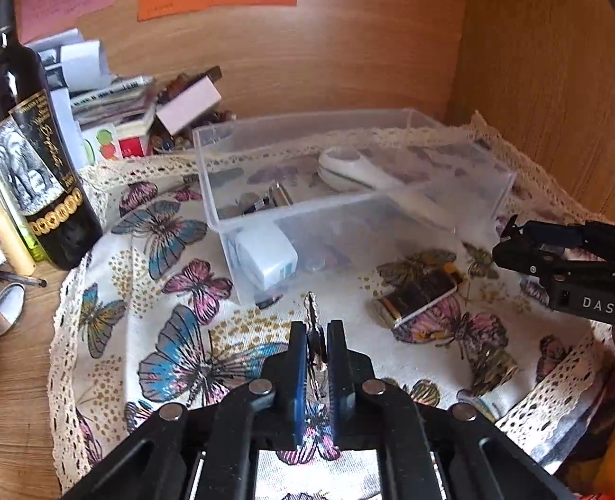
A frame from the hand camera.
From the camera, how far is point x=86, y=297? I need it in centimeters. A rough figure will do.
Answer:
The camera is 19 cm from point x=86, y=297.
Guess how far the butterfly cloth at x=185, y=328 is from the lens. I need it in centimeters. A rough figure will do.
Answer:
That's 17 cm.
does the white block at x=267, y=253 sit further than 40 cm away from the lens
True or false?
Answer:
False.
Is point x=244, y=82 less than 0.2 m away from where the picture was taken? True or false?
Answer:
False.
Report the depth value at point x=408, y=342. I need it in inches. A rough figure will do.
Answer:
7 in or so.
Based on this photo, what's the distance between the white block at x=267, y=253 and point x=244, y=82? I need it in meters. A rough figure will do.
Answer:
roughly 0.29 m
